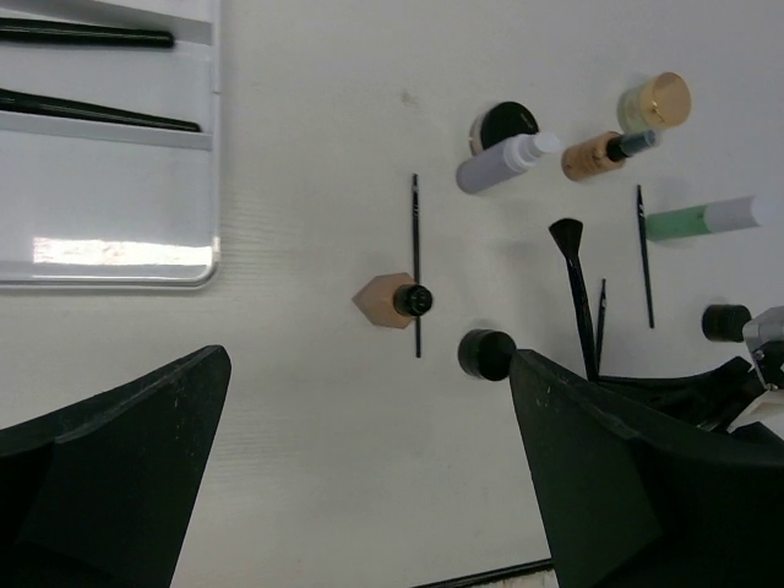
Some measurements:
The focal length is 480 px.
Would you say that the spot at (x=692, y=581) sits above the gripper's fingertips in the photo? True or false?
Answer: False.
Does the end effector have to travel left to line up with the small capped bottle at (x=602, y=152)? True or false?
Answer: false
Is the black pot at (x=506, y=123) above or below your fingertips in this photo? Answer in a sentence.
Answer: In the photo, the black pot at (x=506, y=123) is above the fingertips.
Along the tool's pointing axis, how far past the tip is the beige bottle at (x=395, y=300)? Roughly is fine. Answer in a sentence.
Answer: It's 5 inches.
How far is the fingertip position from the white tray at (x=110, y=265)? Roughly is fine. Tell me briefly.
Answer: 11 inches in a straight line.
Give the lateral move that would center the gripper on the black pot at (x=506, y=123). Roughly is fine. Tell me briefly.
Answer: 4 inches right, more or less.
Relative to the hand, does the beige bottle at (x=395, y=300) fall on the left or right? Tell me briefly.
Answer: Looks like right.
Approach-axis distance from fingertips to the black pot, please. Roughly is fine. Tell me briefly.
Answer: 13 inches forward.
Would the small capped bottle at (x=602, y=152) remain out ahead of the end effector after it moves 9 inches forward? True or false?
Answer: true
